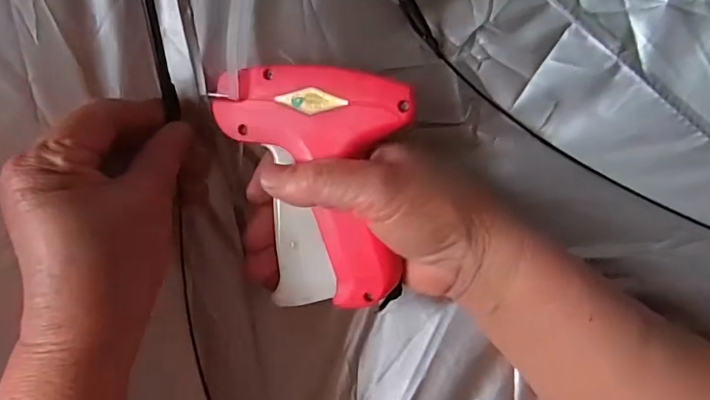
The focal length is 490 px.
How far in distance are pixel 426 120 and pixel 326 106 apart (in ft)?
0.221

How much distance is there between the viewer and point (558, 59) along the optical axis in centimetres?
26.2

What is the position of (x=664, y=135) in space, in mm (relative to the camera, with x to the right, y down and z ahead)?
(161, -34, 254)

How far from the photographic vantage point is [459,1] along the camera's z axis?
0.864 ft

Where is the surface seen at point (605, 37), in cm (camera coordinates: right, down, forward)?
(12.9, -8.4, 25.1)

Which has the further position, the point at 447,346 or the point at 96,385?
the point at 447,346

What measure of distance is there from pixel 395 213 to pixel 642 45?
0.516 ft

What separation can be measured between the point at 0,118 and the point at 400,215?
0.204 meters

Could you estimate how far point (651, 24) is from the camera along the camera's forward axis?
244 mm

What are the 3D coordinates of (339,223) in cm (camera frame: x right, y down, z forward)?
(-0.8, 1.2, 24.5)

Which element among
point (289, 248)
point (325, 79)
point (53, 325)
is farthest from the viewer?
point (289, 248)

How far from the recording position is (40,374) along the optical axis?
0.192m

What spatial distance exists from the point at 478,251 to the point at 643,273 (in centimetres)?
10.6

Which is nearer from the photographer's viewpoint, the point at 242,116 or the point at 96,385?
the point at 96,385

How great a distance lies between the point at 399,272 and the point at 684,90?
170 millimetres

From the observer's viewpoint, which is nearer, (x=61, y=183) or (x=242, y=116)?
(x=61, y=183)

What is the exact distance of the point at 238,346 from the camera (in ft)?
0.920

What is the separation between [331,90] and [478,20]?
0.096m

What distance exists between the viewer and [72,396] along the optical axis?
0.190 metres

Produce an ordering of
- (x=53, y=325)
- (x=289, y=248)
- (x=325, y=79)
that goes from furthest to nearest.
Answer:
(x=289, y=248) > (x=325, y=79) > (x=53, y=325)

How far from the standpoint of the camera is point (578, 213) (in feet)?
0.880

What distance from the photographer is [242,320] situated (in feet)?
0.926

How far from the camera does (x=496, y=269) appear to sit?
0.723 ft
